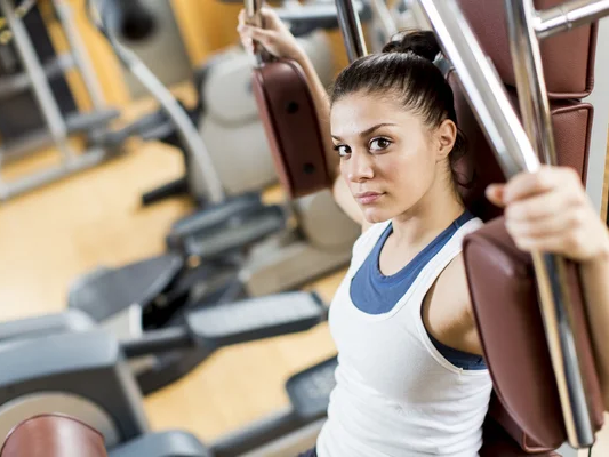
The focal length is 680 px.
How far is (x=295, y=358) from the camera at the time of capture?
97.1 inches

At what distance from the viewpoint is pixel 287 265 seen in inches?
110

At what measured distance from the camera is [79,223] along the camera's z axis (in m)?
3.89

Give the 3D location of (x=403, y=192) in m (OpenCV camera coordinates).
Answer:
(0.13, -0.05, 0.88)

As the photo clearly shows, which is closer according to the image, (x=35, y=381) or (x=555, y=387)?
(x=555, y=387)

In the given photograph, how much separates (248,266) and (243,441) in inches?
39.7

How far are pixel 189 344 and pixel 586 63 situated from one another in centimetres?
120

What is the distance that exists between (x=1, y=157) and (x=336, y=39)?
2.53 metres

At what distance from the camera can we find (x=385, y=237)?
3.58ft

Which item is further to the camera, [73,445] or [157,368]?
[157,368]

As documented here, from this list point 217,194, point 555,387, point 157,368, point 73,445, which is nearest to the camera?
point 555,387

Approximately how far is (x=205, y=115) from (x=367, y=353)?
2.51m

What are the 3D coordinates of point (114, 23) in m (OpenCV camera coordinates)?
(-0.78, -0.84, 2.78)

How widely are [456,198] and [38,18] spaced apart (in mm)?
4628

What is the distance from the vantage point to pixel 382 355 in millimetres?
972

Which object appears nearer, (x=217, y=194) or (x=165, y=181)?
(x=217, y=194)

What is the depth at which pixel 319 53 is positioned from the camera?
3330mm

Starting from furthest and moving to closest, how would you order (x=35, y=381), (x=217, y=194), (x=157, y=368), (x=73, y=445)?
(x=217, y=194), (x=157, y=368), (x=35, y=381), (x=73, y=445)

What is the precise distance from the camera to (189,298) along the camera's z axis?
110 inches

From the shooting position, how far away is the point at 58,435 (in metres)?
1.08

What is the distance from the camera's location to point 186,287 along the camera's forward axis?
9.20ft

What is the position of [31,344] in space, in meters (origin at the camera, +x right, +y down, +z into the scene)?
(-0.61, 0.26, 1.50)

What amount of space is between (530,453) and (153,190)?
3.18 metres
